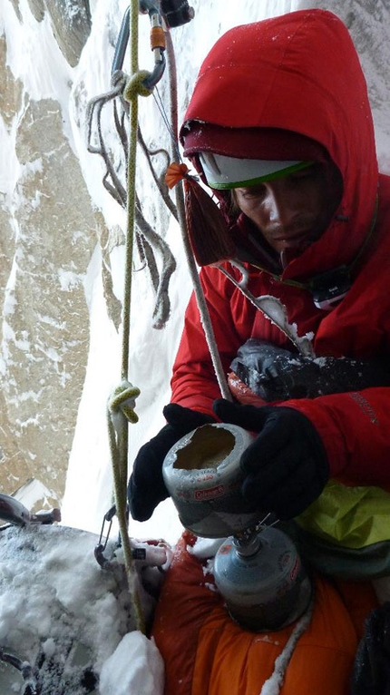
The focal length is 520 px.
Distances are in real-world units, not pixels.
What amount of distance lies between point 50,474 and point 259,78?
6.19 meters

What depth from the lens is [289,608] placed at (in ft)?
2.19

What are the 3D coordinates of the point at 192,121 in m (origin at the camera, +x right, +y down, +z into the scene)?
(0.00, -0.34, 0.77)

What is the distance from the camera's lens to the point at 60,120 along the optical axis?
5.23 meters

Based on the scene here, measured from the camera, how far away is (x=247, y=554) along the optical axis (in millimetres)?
681

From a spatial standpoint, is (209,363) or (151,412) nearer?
(209,363)

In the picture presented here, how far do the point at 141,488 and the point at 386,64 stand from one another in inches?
47.3

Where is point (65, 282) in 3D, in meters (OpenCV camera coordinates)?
(-1.46, -0.73, 5.81)

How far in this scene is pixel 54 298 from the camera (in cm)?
590

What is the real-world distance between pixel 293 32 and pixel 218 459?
0.61 metres

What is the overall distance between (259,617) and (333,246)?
521 millimetres

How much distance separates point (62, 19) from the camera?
3.95 meters

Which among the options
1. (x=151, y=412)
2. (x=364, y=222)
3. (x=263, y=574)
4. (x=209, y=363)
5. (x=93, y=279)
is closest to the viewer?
(x=263, y=574)

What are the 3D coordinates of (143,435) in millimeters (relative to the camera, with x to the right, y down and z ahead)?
(-224, 382, 2254)

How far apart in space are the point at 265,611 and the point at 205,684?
117mm

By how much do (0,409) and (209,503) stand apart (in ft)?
22.8

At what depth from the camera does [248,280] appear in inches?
36.3

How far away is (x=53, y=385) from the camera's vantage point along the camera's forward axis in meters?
6.06

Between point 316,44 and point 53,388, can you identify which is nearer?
point 316,44

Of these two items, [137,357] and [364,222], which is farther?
[137,357]

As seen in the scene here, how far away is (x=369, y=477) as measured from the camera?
27.6 inches

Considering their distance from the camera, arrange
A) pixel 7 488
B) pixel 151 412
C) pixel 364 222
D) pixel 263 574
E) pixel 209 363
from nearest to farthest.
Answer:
1. pixel 263 574
2. pixel 364 222
3. pixel 209 363
4. pixel 151 412
5. pixel 7 488

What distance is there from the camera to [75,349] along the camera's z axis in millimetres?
5836
